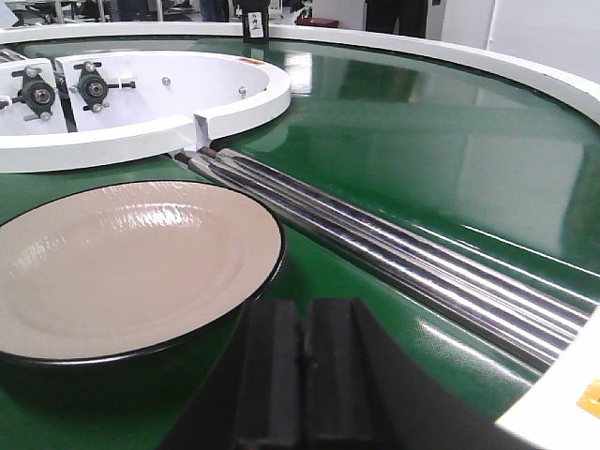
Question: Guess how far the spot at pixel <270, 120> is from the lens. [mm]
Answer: 758mm from the camera.

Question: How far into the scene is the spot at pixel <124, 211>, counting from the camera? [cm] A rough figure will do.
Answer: 40cm from the camera.

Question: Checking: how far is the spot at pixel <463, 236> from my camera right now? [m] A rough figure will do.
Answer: The spot at pixel <463, 236> sits about 0.45m away.

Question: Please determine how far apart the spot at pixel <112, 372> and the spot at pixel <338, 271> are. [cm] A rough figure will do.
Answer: About 19cm apart.

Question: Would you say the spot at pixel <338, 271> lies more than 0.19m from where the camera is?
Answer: Yes

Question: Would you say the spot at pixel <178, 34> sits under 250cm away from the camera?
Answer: Yes

